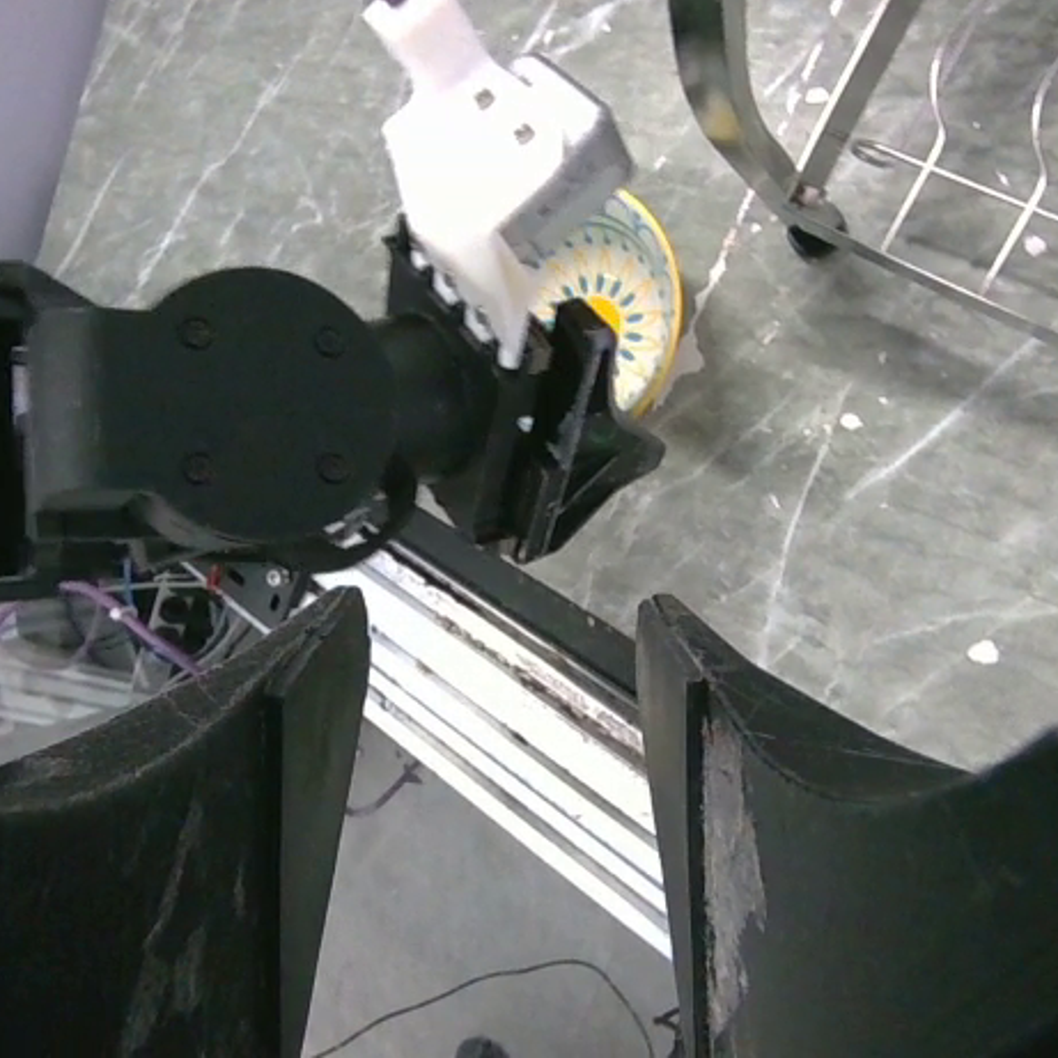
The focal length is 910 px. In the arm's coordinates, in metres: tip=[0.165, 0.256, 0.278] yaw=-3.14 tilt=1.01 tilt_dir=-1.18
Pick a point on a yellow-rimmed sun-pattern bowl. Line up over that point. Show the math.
Yellow-rimmed sun-pattern bowl: pixel (613, 265)
Where the gripper would land: (857, 551)
Error right in the image: about -0.112 m
Error up in the image: about 0.134 m
Image right, in the arm's axes = (cos(yaw), sin(yaw)) = (cos(-3.14), sin(-3.14)) = (-1.000, -0.002)
Image up, in the arm's axes = (-sin(yaw), cos(yaw)) = (0.002, -1.000)
Move = error right * image right + error up * image up = -0.112 * (-1.000, -0.002) + 0.134 * (0.002, -1.000) = (0.112, -0.134) m
Goal = tip + move = (0.165, 0.256) + (0.112, -0.134) = (0.277, 0.122) m
Length of the move = sqrt(0.112^2 + (-0.134)^2) = 0.175 m
Lined up before moving (within 0.02 m)? 0.175 >= 0.02, so no
